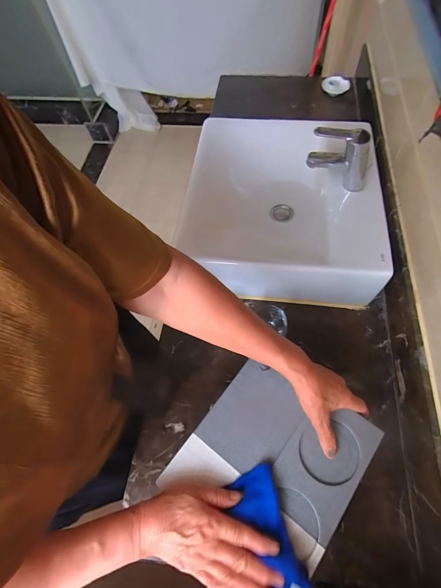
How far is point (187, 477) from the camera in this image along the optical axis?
376 mm

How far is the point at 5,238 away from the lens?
0.172m

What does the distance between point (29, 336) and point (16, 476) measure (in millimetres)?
88

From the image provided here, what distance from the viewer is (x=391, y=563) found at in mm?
384

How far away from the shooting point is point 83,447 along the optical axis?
0.814 ft

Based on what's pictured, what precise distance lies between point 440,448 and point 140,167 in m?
1.926

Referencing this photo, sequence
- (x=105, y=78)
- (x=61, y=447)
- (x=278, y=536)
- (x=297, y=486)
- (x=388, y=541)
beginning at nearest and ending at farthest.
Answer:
(x=61, y=447), (x=278, y=536), (x=297, y=486), (x=388, y=541), (x=105, y=78)

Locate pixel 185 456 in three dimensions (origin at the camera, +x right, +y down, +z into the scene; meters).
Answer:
(-0.047, 0.228, 0.389)

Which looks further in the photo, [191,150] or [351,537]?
[191,150]

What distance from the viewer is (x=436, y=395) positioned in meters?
0.396

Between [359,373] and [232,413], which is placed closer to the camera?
[232,413]

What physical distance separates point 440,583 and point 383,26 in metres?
1.240

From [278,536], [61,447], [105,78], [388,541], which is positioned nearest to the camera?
[61,447]

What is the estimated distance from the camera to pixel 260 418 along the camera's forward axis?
1.314ft

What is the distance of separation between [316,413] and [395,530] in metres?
0.276

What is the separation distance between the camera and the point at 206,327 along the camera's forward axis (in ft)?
1.105

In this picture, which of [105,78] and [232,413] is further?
[105,78]

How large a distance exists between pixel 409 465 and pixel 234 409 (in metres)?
0.317

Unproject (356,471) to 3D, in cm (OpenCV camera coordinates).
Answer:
(18.1, 23.7, 34.8)

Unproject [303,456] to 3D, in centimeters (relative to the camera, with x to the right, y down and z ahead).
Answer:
(11.6, 22.3, 36.7)

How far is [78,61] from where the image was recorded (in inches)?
61.34

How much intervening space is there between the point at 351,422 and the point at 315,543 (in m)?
0.152

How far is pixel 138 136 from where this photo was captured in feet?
6.094
